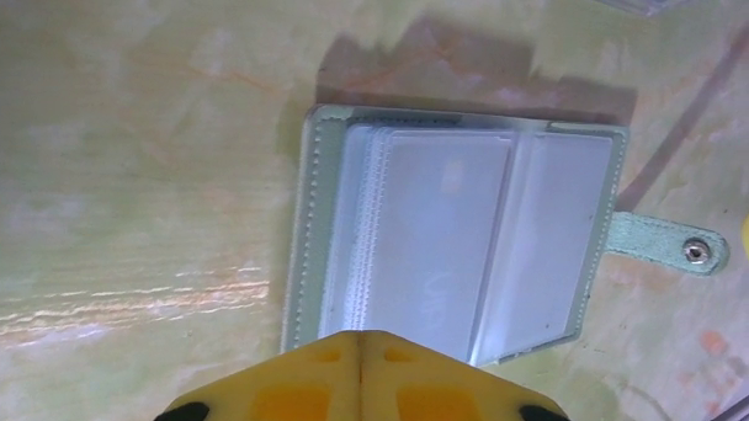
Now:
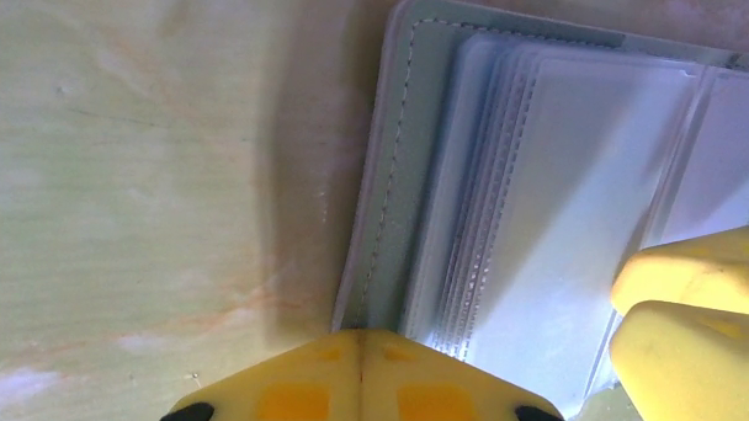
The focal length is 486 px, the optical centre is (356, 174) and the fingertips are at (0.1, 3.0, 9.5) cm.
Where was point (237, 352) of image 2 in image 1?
[217, 319]
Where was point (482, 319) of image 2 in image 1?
[375, 298]
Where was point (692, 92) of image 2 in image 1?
[514, 149]
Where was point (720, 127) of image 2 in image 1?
[545, 169]
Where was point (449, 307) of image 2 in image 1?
[352, 288]
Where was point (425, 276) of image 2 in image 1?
[337, 269]
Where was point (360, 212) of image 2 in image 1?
[292, 228]
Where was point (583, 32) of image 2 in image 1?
[431, 116]
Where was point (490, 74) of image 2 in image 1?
[365, 146]
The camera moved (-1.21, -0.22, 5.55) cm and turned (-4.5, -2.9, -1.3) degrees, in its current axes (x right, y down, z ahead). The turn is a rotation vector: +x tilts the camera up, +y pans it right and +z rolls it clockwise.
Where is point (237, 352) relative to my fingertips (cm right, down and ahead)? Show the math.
Match in image 1: (217, 319)
Lens distortion: small
With the camera's turn undone = (217, 319) rotated by (4.5, 2.9, 1.3) degrees = (243, 274)
Parallax in y = 274 - 352 = -78 px
Pixels from centre = 274 - 174 = 100 px
Depth = (focal length · move down - pixels from centre · move ahead) / parallax = (486 · (-0.22) - 100 · 5.55) / (-78) = (-106.92 - 555) / (-78) = -661.92 / (-78) = 8.5 cm
Right of the camera = (x - centre x) · depth / focal length = (237 - 356) · 8.5 / 486 = -2.1 cm
Down from the camera = (y - centre y) · depth / focal length = (352 - 174) · 8.5 / 486 = 3.1 cm
From the fingertips = (right, down, depth) - fingertips = (-2.1, 3.1, 8.5) - (0.1, 3.0, 9.5) = (-2.2, 0.1, -1.0) cm
Between the fingers? maybe
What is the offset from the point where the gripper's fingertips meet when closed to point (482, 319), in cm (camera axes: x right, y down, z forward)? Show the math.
Match in image 1: (375, 298)
Lens distortion: small
With the camera's turn undone = (375, 298) rotated by (4.5, 2.9, 1.3) degrees = (397, 259)
Parallax in x = 397 - 482 = -85 px
Pixels from centre = 397 - 356 = 41 px
Depth = (focal length · move right - pixels from centre · move ahead) / parallax = (486 · (-1.21) - 41 · 5.55) / (-85) = (-588.06 - 227.55) / (-85) = -815.61 / (-85) = 9.6 cm
Right of the camera = (x - centre x) · depth / focal length = (482 - 356) · 9.6 / 486 = 2.5 cm
Down from the camera = (y - centre y) · depth / focal length = (319 - 174) · 9.6 / 486 = 2.9 cm
From the fingertips = (right, down, depth) - fingertips = (2.5, 2.9, 9.6) - (0.1, 3.0, 9.5) = (2.4, -0.1, 0.1) cm
Between the fingers? maybe
